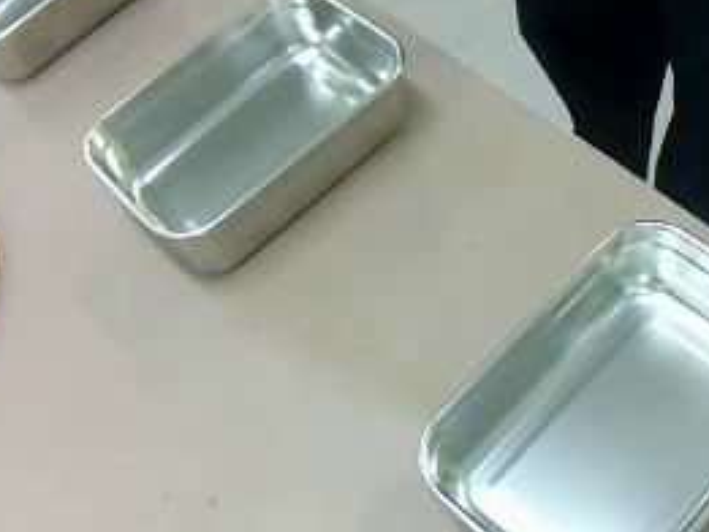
> Is the spot at (36, 156) farther from the camera than the spot at (343, 261), or is it the other way around?
spot at (36, 156)
> What distance is the spot at (433, 242) from the camera at (centimetres)? A rough figure will do. Digits only.
57
> Given 98 cm, is the spot at (422, 150) nearer the camera than that? Reply YES or NO.
YES
> I want to know how far the spot at (430, 354) is from the camera. Measure in centimetres. A rough figure will do. Digits only.
54
> depth from camera for the spot at (61, 96)
Measure in centimetres. A rough figure will do. Digits only.
70
> depth from camera for the spot at (533, 348)
Measure in centimetres. A rough figure will do. Digits only.
51
